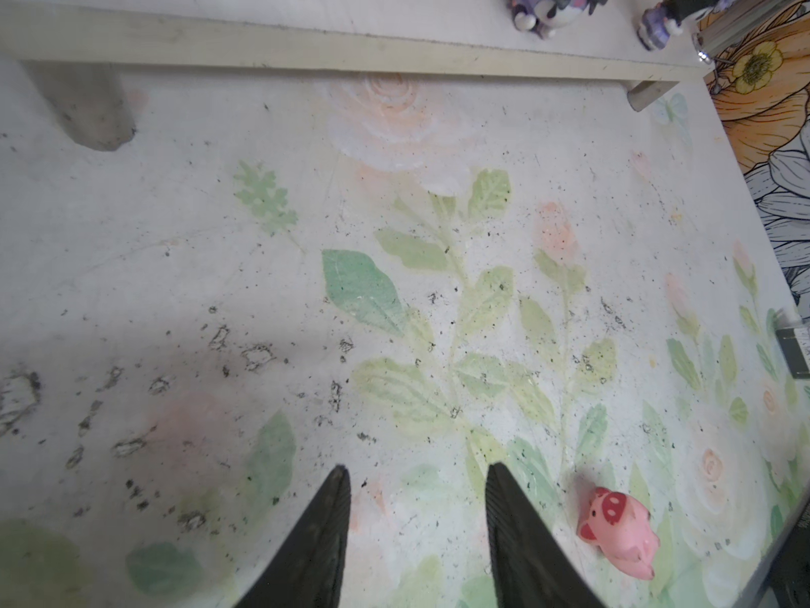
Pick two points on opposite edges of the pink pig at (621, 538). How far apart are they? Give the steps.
Physical size ≈ 3.5 cm
Edge pixels: (611, 563), (637, 500)
Size in pixels = √((637 − 611)² + (563 − 500)²) = 68 px
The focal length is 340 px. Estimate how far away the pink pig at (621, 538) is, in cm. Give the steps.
Depth = focal length × physical size / size in pixels = 340 × 3.5 / 68 = 17.5 cm
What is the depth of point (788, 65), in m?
0.508
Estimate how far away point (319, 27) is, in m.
0.118
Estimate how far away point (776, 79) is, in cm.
52.0
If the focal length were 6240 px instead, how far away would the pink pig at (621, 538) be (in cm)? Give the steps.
Depth = focal length × physical size / size in pixels = 6240 × 3.5 / 68 = 321.2 cm
